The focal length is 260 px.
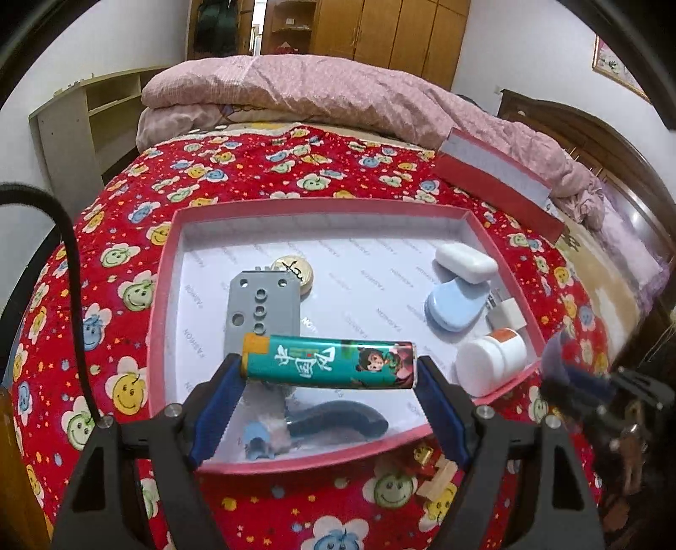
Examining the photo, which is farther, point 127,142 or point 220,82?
point 127,142

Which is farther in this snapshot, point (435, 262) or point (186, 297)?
point (435, 262)

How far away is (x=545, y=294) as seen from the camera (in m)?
0.225

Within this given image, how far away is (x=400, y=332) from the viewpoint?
17.8 centimetres

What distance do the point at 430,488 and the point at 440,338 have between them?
4.30 inches

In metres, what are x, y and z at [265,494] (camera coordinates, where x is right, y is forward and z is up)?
(-0.034, 0.108, -0.114)

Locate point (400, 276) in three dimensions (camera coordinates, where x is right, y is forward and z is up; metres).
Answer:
(0.061, 0.207, 0.011)

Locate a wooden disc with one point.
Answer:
[294,271]

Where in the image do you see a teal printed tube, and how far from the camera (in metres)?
[330, 366], 0.107 metres

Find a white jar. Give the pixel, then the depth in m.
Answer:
(492, 364), 0.133 m

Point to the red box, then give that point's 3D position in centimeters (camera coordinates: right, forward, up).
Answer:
(296,463), at (-1.4, 9.8, -8.0)

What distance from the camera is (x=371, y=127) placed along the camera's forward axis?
0.581m

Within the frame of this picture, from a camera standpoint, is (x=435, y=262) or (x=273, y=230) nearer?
(x=273, y=230)

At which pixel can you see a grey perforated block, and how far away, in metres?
(262, 313), 0.140 metres

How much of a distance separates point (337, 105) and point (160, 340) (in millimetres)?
646

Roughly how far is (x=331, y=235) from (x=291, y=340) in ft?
0.417

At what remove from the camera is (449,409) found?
7.5 cm

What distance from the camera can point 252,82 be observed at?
0.472m

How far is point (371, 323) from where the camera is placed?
17.8 cm

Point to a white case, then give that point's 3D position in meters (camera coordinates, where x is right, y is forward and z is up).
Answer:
[465,262], at (0.114, 0.192, 0.022)

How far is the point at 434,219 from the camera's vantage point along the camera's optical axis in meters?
0.237

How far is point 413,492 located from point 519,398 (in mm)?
127

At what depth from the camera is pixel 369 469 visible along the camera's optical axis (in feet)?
0.409
